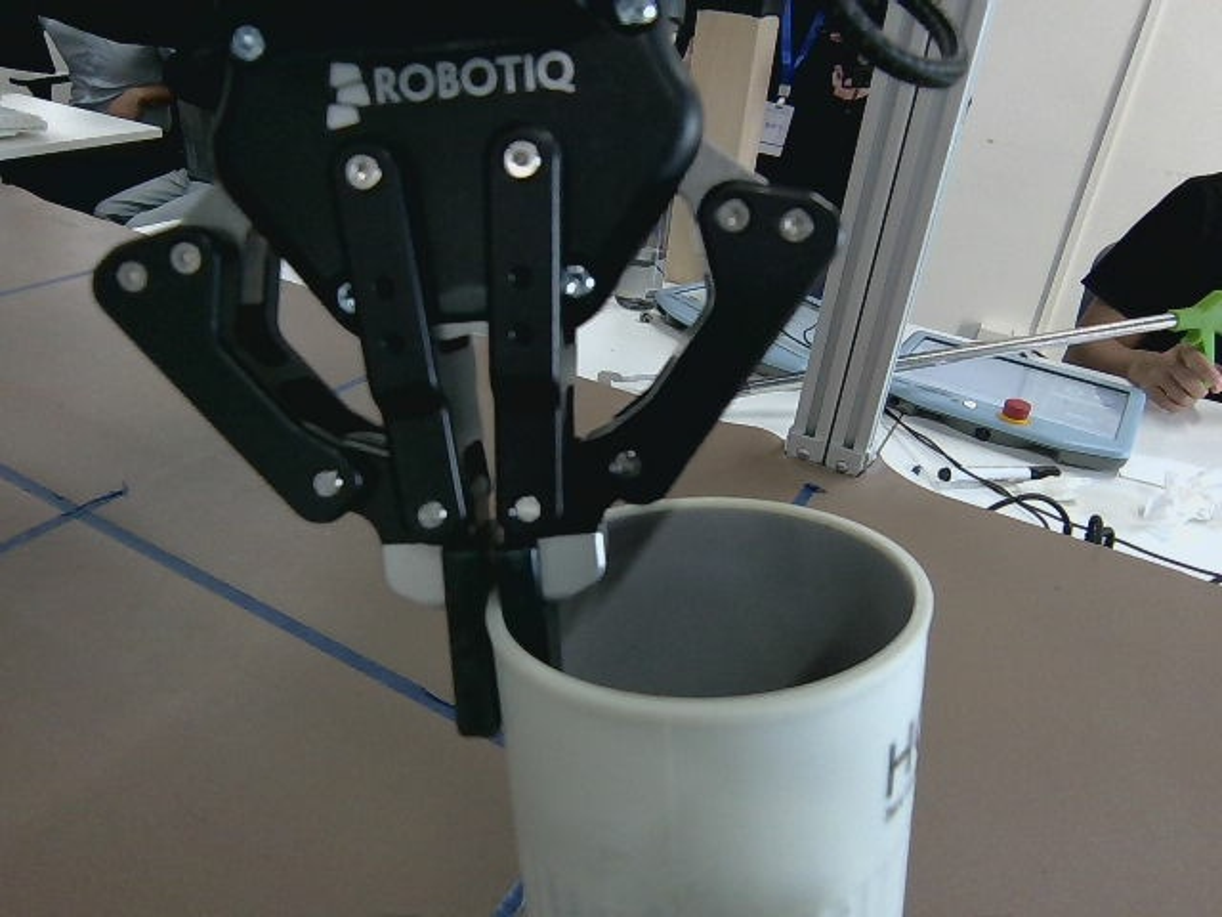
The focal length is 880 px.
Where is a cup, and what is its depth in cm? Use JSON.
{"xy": [715, 749], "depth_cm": 13.2}
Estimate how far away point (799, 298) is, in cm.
14.3
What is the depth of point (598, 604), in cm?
19.8
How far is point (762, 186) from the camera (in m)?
0.14
